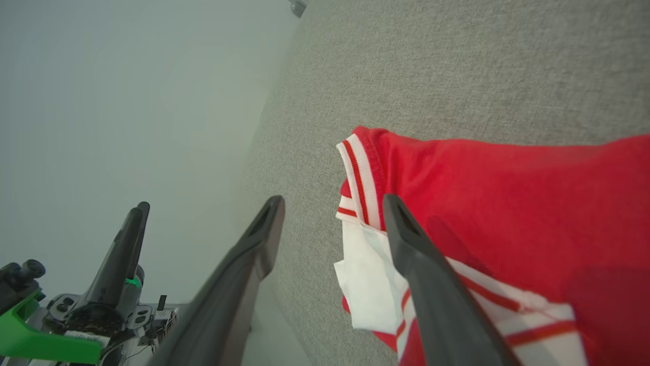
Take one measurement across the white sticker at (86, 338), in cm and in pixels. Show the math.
True size ≈ 3.3 cm
Edge pixels: (65, 334), (108, 343)
Apparent size = sqrt((108 - 65)^2 + (343 - 334)^2) = 44 px
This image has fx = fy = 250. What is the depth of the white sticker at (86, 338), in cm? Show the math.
Depth = focal length * true size / apparent size = 250 * 3.3 / 44 = 18.8 cm
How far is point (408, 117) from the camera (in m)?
0.202
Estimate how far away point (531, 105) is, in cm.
13.9
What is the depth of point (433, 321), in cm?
6.4
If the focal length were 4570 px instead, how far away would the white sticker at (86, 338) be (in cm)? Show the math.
Depth = focal length * true size / apparent size = 4570 * 3.3 / 44 = 342.8 cm
